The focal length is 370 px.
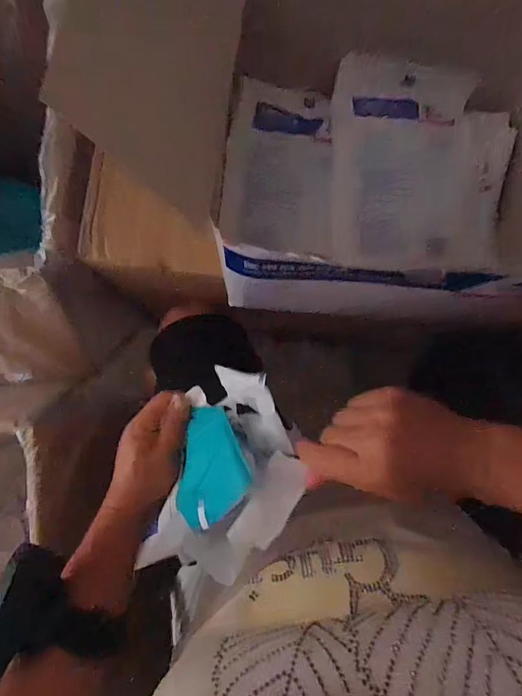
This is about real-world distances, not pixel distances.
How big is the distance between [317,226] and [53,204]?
292 mm

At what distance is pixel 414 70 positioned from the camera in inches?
13.06

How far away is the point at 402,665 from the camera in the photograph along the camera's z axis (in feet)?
0.55

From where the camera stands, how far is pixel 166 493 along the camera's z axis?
331 mm

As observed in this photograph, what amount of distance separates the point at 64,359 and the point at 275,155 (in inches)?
14.55

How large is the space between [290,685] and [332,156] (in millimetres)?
353

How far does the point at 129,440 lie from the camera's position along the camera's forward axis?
331 mm

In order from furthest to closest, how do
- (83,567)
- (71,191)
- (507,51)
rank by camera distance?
(71,191), (507,51), (83,567)

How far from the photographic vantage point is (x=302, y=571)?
254 millimetres

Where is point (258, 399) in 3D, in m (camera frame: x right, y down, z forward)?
(-0.003, 0.039, 0.292)

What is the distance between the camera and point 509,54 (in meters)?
0.32

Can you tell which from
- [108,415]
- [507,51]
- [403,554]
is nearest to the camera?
[403,554]

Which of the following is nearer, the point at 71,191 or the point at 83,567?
the point at 83,567

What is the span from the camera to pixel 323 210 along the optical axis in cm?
32.1

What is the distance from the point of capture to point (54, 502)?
1.287 feet

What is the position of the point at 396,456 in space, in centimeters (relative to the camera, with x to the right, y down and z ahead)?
(8.4, 6.7, 23.9)

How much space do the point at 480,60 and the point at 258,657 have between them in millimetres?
472

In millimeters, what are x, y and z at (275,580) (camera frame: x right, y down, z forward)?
(9, 153, 252)

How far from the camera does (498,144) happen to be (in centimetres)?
34.6

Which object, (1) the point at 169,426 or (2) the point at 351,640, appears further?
(1) the point at 169,426

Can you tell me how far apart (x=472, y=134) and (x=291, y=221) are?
18.2 centimetres

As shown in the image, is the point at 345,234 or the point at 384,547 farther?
the point at 345,234

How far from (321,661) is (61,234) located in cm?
42.7
